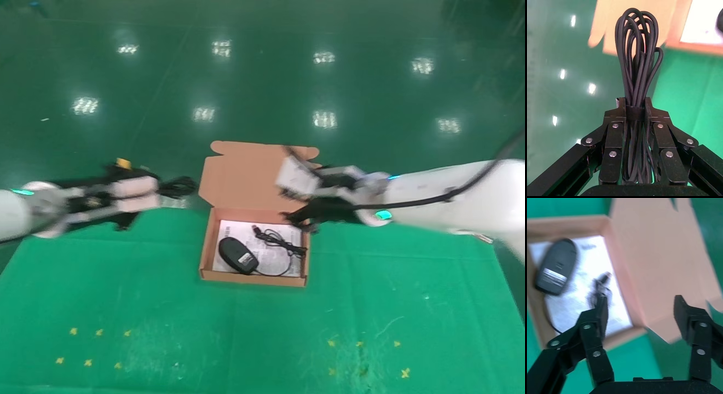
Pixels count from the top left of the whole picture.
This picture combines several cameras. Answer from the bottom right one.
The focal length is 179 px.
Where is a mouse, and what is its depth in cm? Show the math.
Pixel: (557, 266)
Endpoints: (544, 292), (570, 239)
Size in the image = sqrt((570 - 544)^2 + (292 - 239)^2) = 59 px
Actual size: about 11.3 cm
Depth = focal length * actual size / size in the image = 179 * 11.3 / 59 = 34.3 cm
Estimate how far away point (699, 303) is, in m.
0.42
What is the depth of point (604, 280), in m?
0.39
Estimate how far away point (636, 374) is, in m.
0.39
